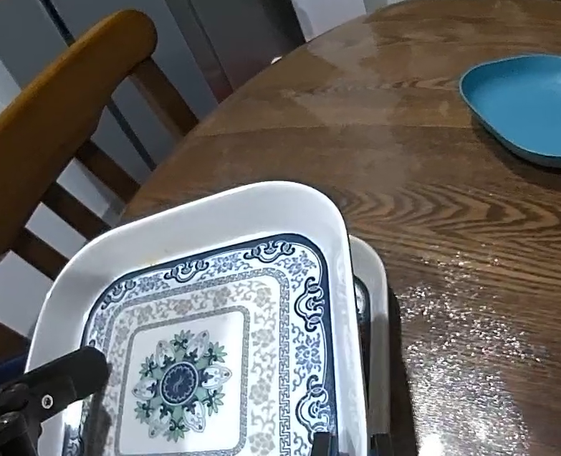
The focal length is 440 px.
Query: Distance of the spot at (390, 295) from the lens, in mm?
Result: 216 mm.
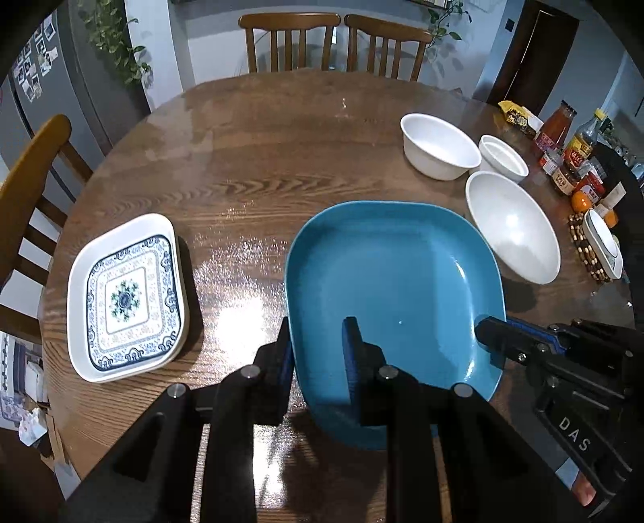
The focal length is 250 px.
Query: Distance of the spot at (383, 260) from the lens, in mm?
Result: 142 mm.
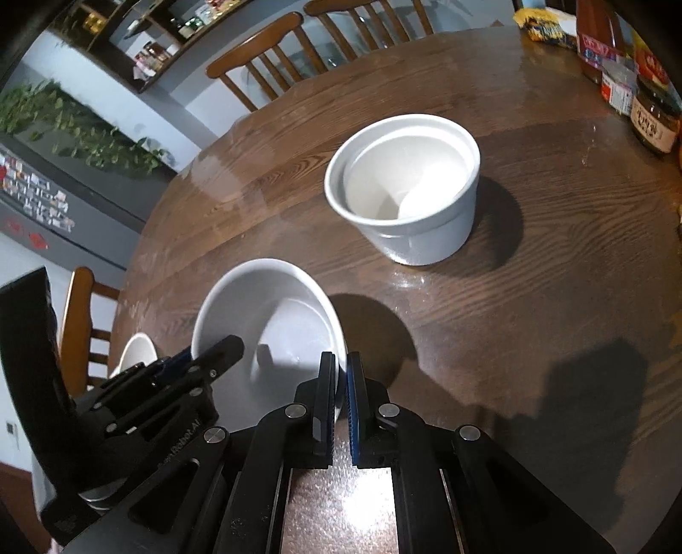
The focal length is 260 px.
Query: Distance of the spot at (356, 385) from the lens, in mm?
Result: 94 mm.
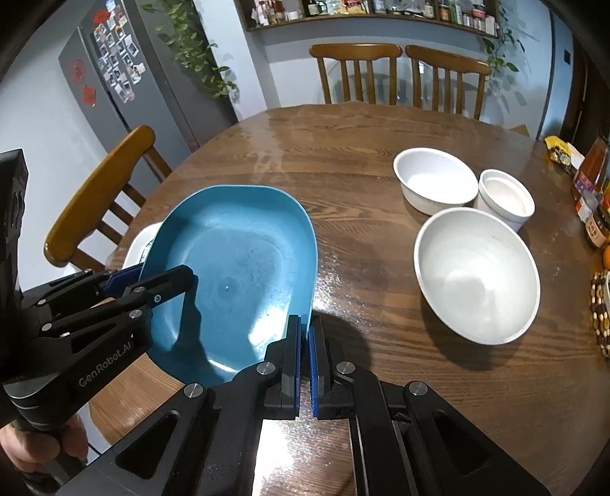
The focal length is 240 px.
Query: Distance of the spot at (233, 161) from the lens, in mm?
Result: 430 mm.
